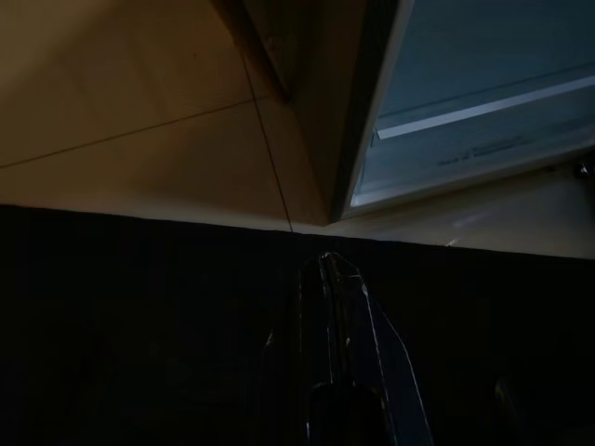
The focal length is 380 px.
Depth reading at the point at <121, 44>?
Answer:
878 mm
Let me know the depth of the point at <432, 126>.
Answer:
460 mm
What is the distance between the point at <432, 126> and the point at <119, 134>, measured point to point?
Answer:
672 mm
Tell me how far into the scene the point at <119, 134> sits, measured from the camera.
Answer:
826 mm
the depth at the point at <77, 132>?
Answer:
831 mm
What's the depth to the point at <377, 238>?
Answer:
727 mm
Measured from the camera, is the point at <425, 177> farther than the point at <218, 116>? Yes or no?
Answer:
no
